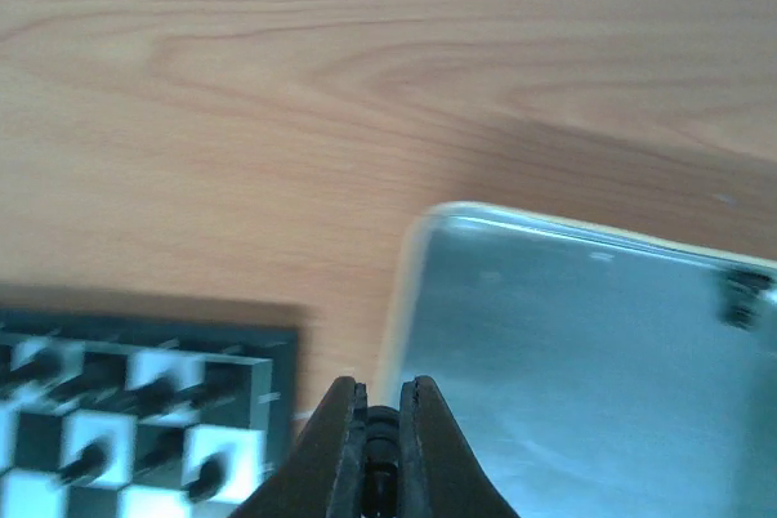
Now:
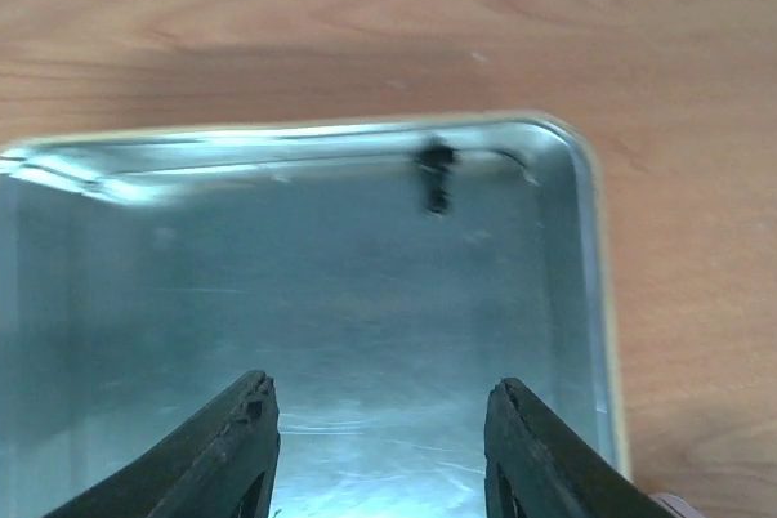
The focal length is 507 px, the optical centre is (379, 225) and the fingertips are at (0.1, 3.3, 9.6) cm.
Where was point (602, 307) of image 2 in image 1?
out of view
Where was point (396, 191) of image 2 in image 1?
[700, 296]
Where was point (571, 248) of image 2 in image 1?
out of view
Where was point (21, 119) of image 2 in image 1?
[394, 149]
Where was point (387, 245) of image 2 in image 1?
[680, 340]
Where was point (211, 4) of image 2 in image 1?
[567, 87]
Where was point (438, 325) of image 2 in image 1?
[708, 422]
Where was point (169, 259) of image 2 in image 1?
[489, 298]
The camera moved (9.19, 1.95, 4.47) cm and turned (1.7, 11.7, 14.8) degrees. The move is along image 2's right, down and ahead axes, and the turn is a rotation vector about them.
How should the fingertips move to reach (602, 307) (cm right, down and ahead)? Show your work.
Match in image 1: out of view, so can't triangulate
Estimated depth ≈ 15.3 cm
Right of the camera = (x − centre x) × depth ÷ focal length = (602 − 379) × 15.3 ÷ 507 = 6.7 cm
Down from the camera = (y − centre y) × depth ÷ focal length = (307 − 225) × 15.3 ÷ 507 = 2.5 cm
Offset = (right, down, depth) − fingertips = (6.7, 2.5, 15.3) − (0.1, 3.3, 9.6) = (6.6, -0.8, 5.7) cm
If I closed now, would that point be between the fingertips? no
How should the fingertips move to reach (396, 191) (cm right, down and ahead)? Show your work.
Match in image 1: (700, 296)
Lens distortion: small
Corrected for the turn = (700, 296) rotated by (-1.7, -11.7, -14.8) degrees = (580, 240)
Disparity in x = 580 − 396 = 184 px
Pixels from centre = 580 − 379 = 201 px
Depth = (focal length × move right − pixels from centre × move ahead) ÷ disparity = (507 × 9.19 − 201 × 4.47) ÷ 184 = (4659.33 − 898.47) ÷ 184 = 3760.86 ÷ 184 = 20.4 cm
Right of the camera = (x − centre x) × depth ÷ focal length = (396 − 379) × 20.4 ÷ 507 = 0.7 cm
Down from the camera = (y − centre y) × depth ÷ focal length = (191 − 225) × 20.4 ÷ 507 = -1.4 cm
Offset = (right, down, depth) − fingertips = (0.7, -1.4, 20.4) − (0.1, 3.3, 9.6) = (0.6, -4.7, 10.8) cm
If I closed now, would that point be between the fingertips? no
